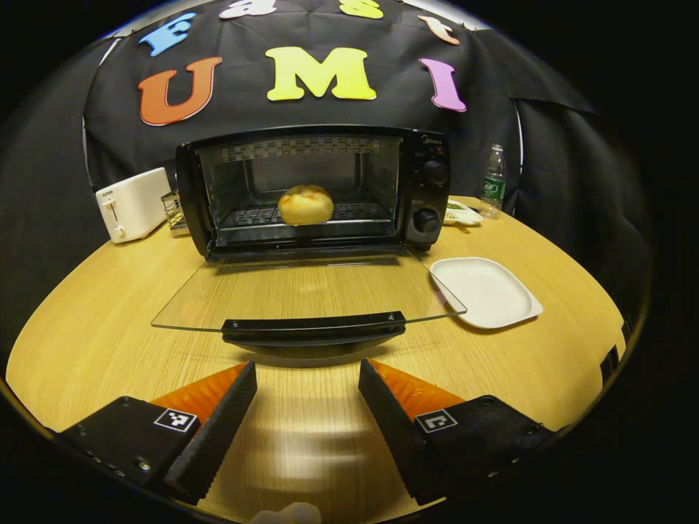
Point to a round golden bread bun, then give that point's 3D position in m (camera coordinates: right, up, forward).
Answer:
(305, 204), at (-0.048, 0.073, 0.250)

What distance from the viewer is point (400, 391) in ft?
0.339

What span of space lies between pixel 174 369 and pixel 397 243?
300 millimetres

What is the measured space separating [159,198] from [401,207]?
51.5 centimetres

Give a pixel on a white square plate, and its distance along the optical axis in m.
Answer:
[485,292], 0.253 m

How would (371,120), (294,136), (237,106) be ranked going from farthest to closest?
(371,120) > (237,106) > (294,136)

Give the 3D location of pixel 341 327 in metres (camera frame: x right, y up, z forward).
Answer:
(-0.004, -0.051, 0.153)

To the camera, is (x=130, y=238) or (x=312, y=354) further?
(x=130, y=238)

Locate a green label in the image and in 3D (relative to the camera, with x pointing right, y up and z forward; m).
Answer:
(492, 191), at (0.339, 0.184, 0.442)

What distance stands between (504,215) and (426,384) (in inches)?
24.27

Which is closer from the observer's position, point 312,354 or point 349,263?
point 312,354

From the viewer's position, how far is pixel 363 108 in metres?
0.530

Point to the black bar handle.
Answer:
(314,325)

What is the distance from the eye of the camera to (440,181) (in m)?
0.246

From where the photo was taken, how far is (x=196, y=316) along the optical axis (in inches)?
7.94

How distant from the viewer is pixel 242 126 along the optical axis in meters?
0.478

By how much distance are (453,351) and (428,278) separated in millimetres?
115

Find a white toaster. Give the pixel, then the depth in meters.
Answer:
[133, 204], 0.293 meters

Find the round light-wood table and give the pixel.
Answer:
(89, 320)

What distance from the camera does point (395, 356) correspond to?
182 millimetres

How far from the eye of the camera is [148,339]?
16.0 centimetres

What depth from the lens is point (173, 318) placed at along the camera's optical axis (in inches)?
7.58

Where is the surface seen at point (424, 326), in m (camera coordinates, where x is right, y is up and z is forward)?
(0.075, -0.070, 0.212)
